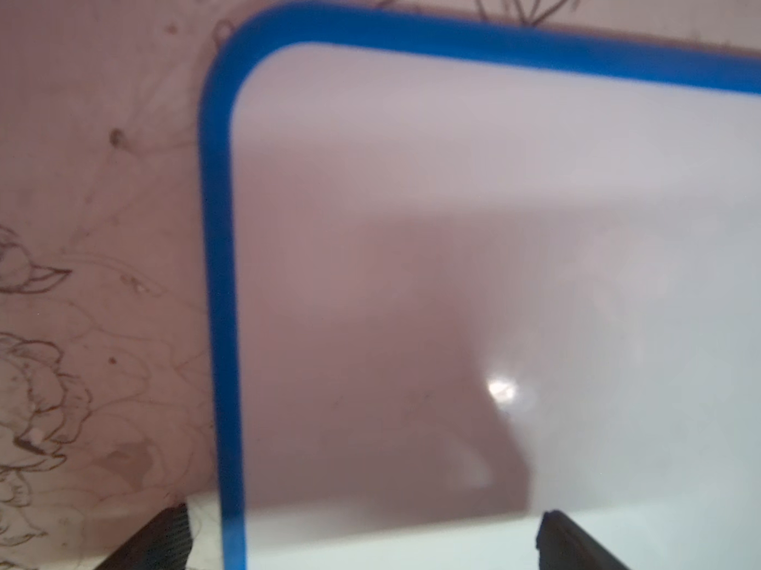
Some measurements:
from the fingertips, is the blue-framed white whiteboard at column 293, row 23 under 40 millimeters away
Answer:
no
